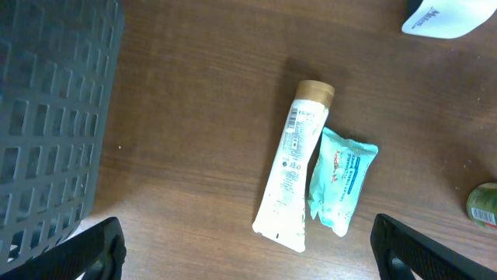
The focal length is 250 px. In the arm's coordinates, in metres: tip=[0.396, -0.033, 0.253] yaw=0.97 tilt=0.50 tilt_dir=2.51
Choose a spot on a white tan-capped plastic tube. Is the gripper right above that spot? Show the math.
White tan-capped plastic tube: at (280, 218)
Going straight down, the gripper lands at: (246, 172)
Offset right in the picture ≈ 0.044 m
Offset up in the picture ≈ -0.057 m
Picture right, in the arm's axes = (cos(yaw), sin(yaw)) = (cos(0.97), sin(0.97)) = (0.565, 0.825)
Picture up, in the arm's axes = (-sin(yaw), cos(yaw)) = (-0.825, 0.565)
Move = offset right × picture right + offset up × picture up = 0.044 × (0.565, 0.825) + (-0.057) × (-0.825, 0.565) = (0.072, 0.004) m
New position = tip + move = (0.396, -0.033) + (0.072, 0.004) = (0.468, -0.029) m
Length of the move = √(0.072² + 0.004²) = 0.072 m
Lined up (within 0.02 m)? 0.072 ≥ 0.02, so no
